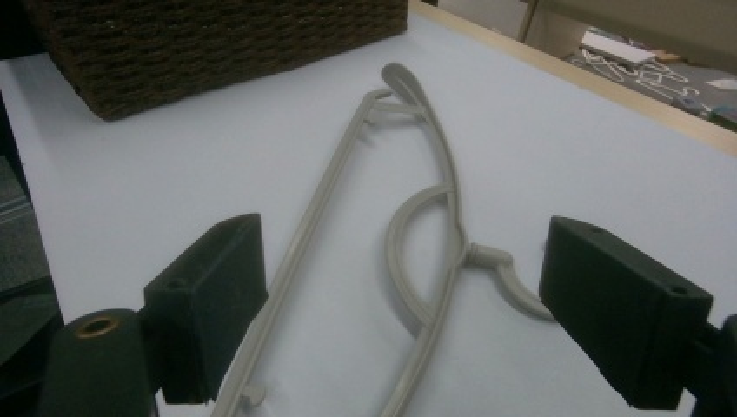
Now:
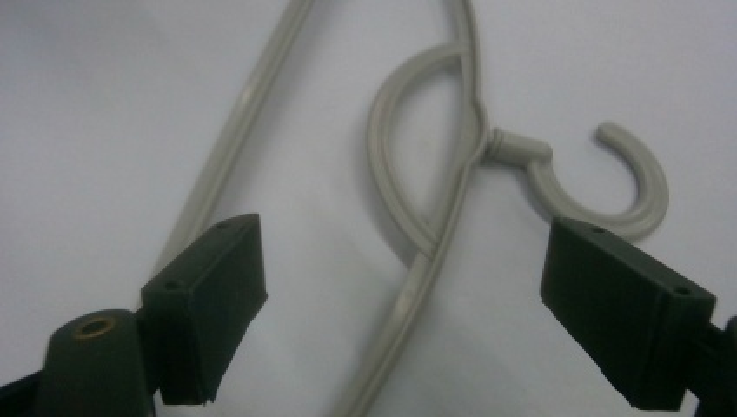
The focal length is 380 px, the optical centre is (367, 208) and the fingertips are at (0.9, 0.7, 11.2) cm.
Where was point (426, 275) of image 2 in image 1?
[428, 342]
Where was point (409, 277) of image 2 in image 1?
[416, 343]
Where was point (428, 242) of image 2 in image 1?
[429, 319]
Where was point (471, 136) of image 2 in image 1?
[456, 247]
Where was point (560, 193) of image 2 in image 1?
[521, 288]
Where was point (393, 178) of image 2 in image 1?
[403, 276]
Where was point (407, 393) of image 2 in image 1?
out of view
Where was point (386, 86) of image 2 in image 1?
[398, 212]
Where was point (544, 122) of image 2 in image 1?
[508, 238]
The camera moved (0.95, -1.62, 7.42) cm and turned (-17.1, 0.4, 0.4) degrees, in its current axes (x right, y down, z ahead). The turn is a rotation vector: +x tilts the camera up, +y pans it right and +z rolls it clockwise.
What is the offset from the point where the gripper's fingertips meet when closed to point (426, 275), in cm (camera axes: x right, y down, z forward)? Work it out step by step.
Same point in image 1: (428, 342)
Lens distortion: small
Corrected for the turn = (428, 342) rotated by (17.1, -0.4, -0.4) degrees = (422, 223)
Shift in y = 223 - 275 = -52 px
Pixels from centre = 223 - 208 = 15 px
Depth = (focal length × move down - pixels from centre × move ahead) / shift = (380 × (-1.62) - 15 × 7.42) / (-52) = (-615.6 - 111.3) / (-52) = -726.9 / (-52) = 14.0 cm
Right of the camera = (x - centre x) × depth / focal length = (426 - 367) × 14.0 / 380 = 2.2 cm
Down from the camera = (y - centre y) × depth / focal length = (275 - 208) × 14.0 / 380 = 2.5 cm
From the fingertips = (right, down, depth) - fingertips = (2.2, 2.5, 14.0) - (0.9, 0.7, 11.2) = (1.3, 1.8, 2.8) cm
Between the fingers? no
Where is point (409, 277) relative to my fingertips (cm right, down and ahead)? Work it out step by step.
Same point in image 1: (416, 343)
Lens distortion: small
Corrected for the turn = (416, 343) rotated by (17.1, -0.4, -0.4) degrees = (411, 224)
Shift in y = 224 - 277 = -53 px
Pixels from centre = 224 - 208 = 16 px
Depth = (focal length × move down - pixels from centre × move ahead) / shift = (380 × (-1.62) - 16 × 7.42) / (-53) = (-615.6 - 118.72) / (-53) = -734.32 / (-53) = 13.9 cm
Right of the camera = (x - centre x) × depth / focal length = (409 - 367) × 13.9 / 380 = 1.5 cm
Down from the camera = (y - centre y) × depth / focal length = (277 - 208) × 13.9 / 380 = 2.5 cm
From the fingertips = (right, down, depth) - fingertips = (1.5, 2.5, 13.9) - (0.9, 0.7, 11.2) = (0.6, 1.8, 2.7) cm
Between the fingers? no
